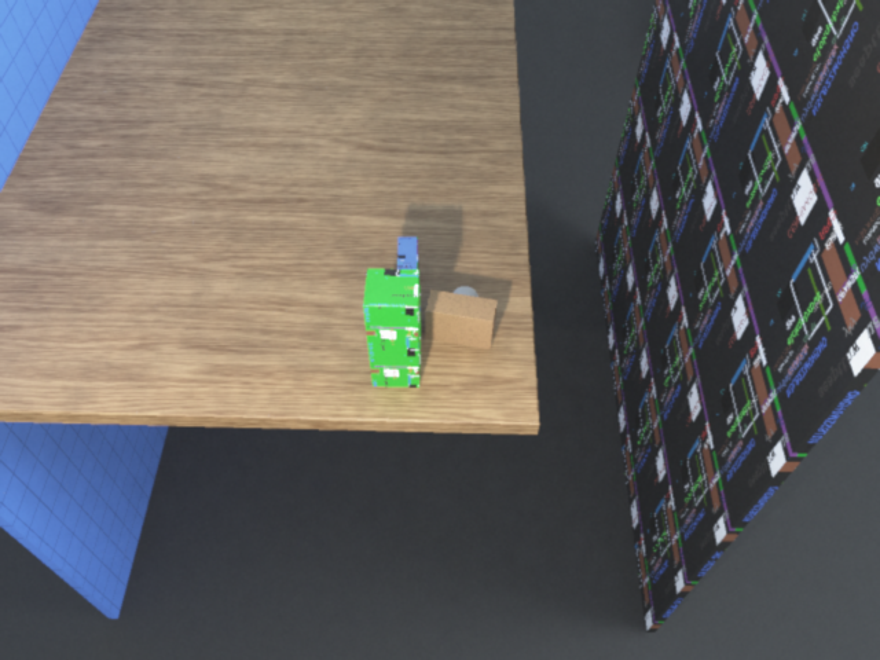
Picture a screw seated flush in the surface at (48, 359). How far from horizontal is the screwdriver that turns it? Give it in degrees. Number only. 90
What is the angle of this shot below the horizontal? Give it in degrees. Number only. 54
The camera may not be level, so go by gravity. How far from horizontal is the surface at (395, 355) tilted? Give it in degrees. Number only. 90
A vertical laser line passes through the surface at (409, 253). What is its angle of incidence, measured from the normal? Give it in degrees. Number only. 0
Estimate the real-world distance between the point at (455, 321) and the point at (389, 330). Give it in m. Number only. 0.130
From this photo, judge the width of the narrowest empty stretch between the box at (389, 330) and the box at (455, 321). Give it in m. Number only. 0.024
